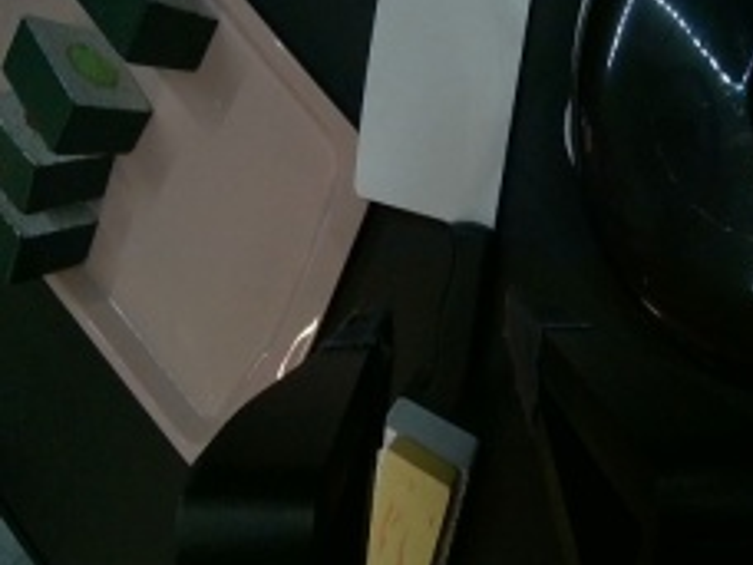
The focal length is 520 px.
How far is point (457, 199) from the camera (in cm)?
19.0
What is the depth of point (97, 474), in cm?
29.0
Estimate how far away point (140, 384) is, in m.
0.250
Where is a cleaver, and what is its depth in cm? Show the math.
Pixel: (454, 51)
Opposite edges: (364, 104), (507, 126)
Size in pixels = sqrt((507 - 364)^2 + (126 - 104)^2) = 145 px
Actual size ≈ 5.5 cm
Depth = focal length * actual size / size in pixels = 520 * 5.5 / 145 = 19.7 cm
